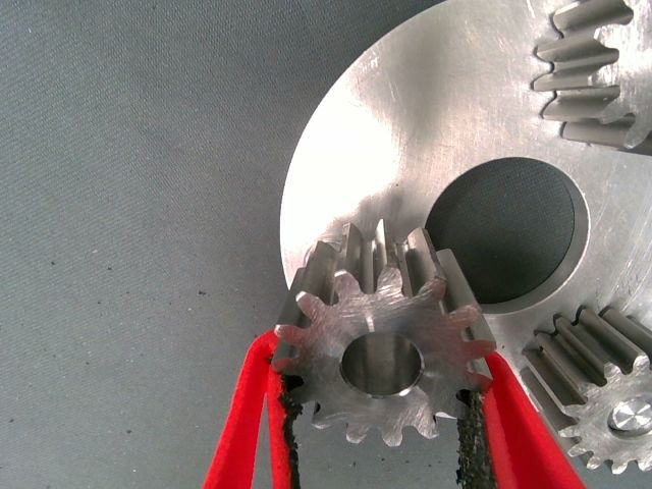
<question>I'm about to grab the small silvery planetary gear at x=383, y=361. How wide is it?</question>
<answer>4 centimeters</answer>
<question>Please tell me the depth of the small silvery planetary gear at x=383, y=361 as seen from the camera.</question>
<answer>8 centimeters</answer>
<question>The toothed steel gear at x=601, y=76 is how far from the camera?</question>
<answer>8 centimeters</answer>
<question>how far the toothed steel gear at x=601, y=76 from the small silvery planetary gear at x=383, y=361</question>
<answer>7 centimeters</answer>
